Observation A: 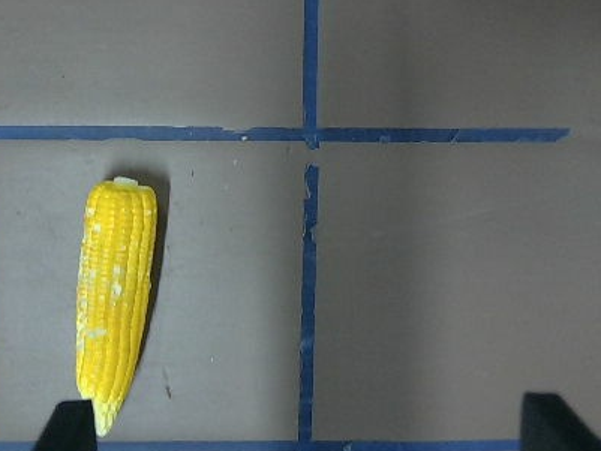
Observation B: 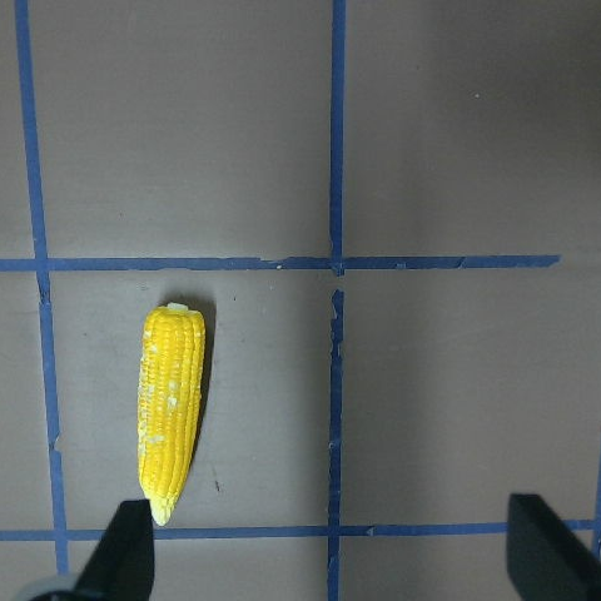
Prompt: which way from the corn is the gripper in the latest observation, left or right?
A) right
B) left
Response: A

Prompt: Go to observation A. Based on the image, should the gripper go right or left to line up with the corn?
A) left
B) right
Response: A

